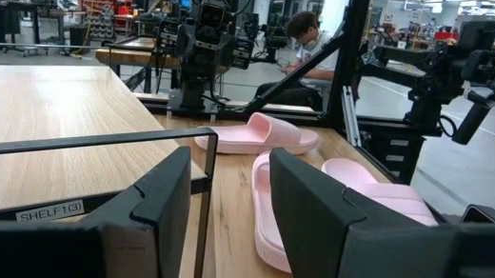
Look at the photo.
In the left-right direction, the pink slide at pixel (396, 196) is displaced from the claw by 22 centimeters right.
The approach-axis offset between the TCP and the pink slide at pixel (396, 196) is 22 centimeters.
As shown by the wrist cam, the gripper reaches the pink slide at pixel (396, 196) in aim by moving down.
